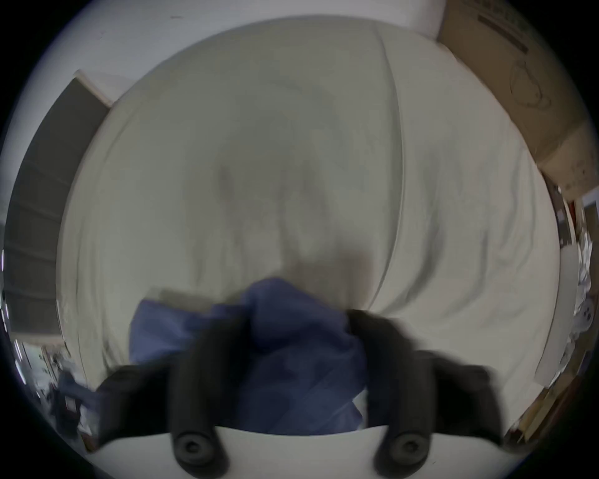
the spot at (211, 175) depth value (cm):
12.9
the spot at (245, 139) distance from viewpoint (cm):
13.1
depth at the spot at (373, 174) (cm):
11.5
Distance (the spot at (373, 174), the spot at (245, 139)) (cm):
10.8
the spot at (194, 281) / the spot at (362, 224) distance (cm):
12.7
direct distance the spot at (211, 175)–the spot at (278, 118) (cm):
7.6
